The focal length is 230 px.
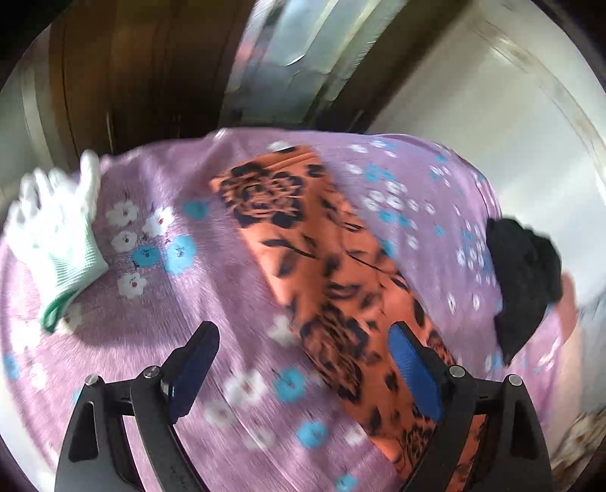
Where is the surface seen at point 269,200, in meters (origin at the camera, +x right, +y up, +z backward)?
(-0.028, 0.050, -0.190)

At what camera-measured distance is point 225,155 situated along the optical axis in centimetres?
20.9

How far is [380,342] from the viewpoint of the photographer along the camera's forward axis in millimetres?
187

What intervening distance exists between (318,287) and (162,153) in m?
0.19

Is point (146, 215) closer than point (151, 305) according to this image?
No

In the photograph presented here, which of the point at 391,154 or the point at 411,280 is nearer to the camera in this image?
the point at 411,280

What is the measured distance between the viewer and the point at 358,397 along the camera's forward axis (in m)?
0.16

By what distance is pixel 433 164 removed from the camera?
42.8cm

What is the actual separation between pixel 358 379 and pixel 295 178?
187 millimetres

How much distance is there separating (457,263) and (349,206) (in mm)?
227

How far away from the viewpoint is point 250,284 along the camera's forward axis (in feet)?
0.53

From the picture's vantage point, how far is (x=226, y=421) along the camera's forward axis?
113mm

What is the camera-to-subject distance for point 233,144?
223 millimetres

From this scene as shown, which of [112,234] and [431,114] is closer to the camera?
[112,234]

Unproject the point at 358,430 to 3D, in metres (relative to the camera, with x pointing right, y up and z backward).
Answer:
(0.045, -0.138, -0.147)

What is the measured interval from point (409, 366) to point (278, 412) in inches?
3.71

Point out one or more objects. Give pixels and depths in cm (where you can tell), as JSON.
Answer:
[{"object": "crumpled black cloth", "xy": [527, 273]}, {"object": "white glove", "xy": [57, 231]}, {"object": "lilac flowered bedsheet", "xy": [159, 341], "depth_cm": 11.8}]

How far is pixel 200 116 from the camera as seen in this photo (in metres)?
0.45
